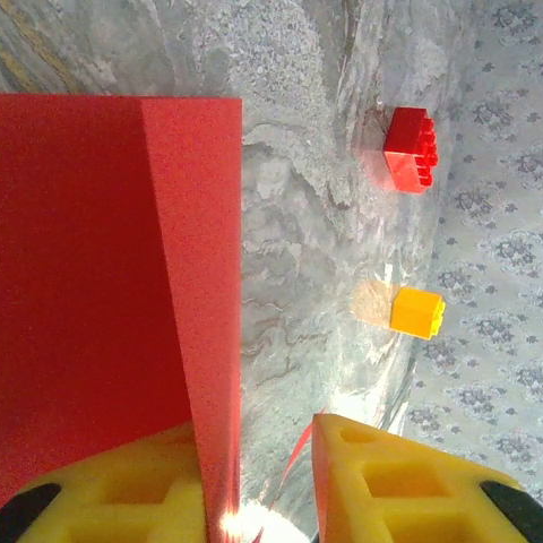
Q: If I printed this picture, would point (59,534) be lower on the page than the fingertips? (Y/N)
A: Y.
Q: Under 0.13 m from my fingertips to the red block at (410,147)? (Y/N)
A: N.
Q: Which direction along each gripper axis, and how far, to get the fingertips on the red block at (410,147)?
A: Right by 0.088 m, then up by 0.023 m, then forward by 0.213 m.
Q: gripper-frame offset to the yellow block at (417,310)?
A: Right by 0.141 m, then down by 0.137 m, then forward by 0.288 m.
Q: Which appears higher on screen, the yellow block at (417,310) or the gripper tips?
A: The yellow block at (417,310).
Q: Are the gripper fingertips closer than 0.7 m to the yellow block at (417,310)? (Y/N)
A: Y.
